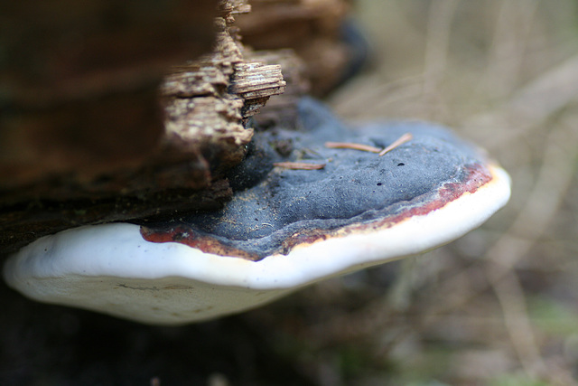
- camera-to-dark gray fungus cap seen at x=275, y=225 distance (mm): 118
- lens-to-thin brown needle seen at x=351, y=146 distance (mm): 150
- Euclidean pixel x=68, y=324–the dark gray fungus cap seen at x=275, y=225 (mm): 95
